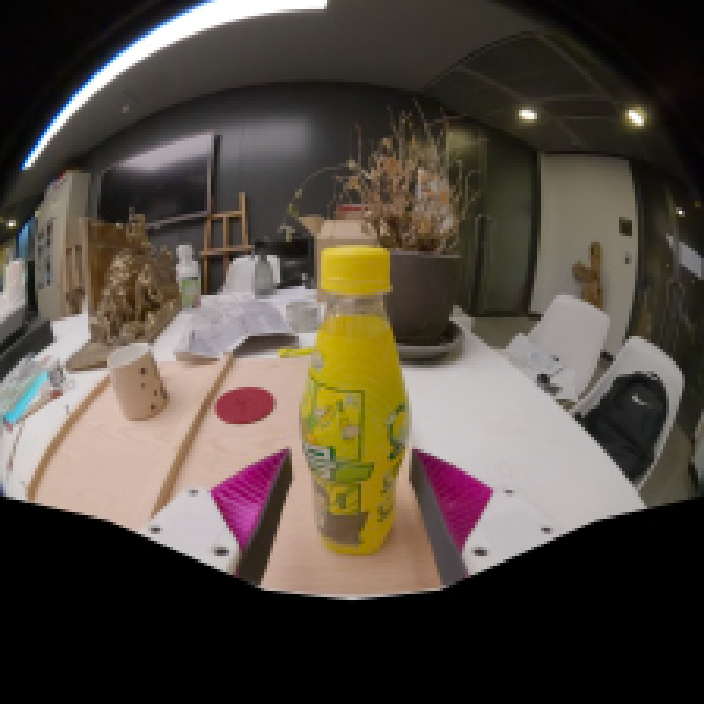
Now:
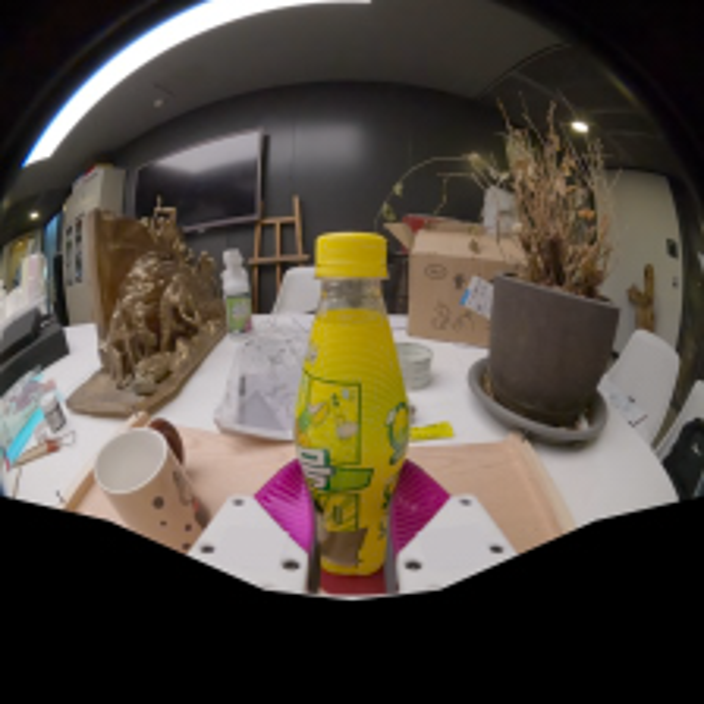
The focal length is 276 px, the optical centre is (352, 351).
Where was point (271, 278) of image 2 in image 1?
[219, 267]
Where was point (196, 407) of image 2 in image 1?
[161, 352]
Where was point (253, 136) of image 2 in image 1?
[206, 137]
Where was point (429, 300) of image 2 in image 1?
hidden
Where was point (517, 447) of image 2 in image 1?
hidden
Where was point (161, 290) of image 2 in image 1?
[135, 277]
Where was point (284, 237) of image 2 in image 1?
[231, 230]
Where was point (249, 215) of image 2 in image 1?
[200, 211]
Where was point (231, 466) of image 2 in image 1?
[182, 375]
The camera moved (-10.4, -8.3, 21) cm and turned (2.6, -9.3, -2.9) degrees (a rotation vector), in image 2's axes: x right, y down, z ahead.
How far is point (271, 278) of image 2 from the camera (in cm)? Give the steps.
Match in image 1: (219, 267)
Lens distortion: too large to triangulate
Depth ≈ 226.9 cm
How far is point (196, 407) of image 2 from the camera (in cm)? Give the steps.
Match in image 1: (161, 352)
Lens distortion: too large to triangulate
Depth ≈ 39.2 cm
